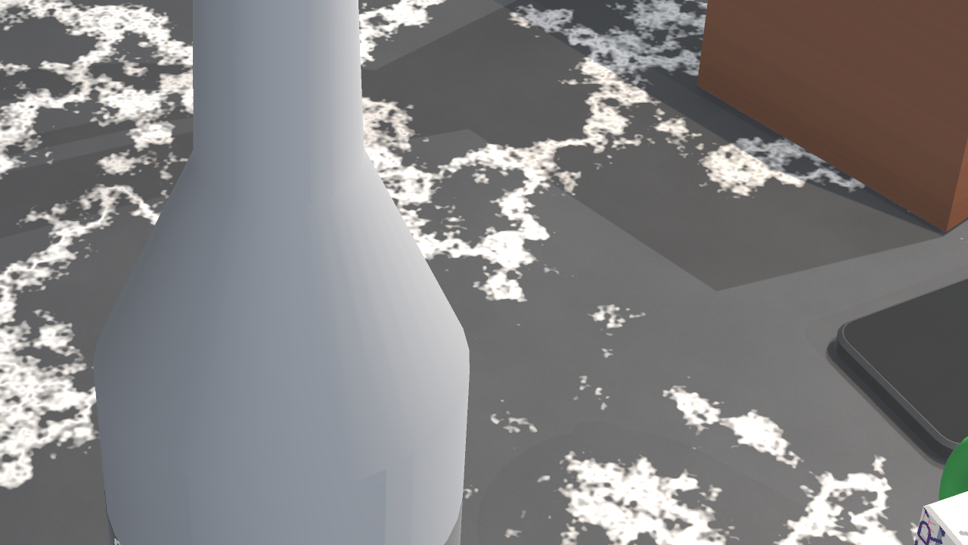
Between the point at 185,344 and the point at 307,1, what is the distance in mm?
75

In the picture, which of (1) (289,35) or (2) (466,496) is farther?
(2) (466,496)

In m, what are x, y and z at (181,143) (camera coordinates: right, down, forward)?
(-0.112, -0.048, 0.806)

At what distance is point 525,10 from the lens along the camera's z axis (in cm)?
88.6

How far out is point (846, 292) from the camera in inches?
29.81

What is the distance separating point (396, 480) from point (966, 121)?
1.275 feet

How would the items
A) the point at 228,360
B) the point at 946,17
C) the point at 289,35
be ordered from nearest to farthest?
the point at 289,35 < the point at 228,360 < the point at 946,17

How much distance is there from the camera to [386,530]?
430mm

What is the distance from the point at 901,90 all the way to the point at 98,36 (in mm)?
313

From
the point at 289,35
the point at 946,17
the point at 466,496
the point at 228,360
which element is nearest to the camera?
the point at 289,35

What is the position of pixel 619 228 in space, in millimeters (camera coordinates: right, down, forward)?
(49, -16, 779)

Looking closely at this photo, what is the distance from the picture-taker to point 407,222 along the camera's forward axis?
776mm

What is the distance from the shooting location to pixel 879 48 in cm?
76.8

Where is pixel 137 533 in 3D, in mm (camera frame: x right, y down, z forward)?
(-70, 52, 438)

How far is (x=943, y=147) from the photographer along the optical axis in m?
0.77

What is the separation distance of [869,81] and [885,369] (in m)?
0.12

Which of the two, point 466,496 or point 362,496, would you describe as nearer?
point 362,496

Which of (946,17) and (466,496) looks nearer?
(466,496)

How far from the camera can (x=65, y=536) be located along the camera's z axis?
653 mm

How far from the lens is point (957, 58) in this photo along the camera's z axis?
0.74 metres

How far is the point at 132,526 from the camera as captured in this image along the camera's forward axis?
1.438ft

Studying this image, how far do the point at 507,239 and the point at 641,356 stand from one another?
0.07 metres

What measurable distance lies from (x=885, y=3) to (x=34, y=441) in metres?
0.33
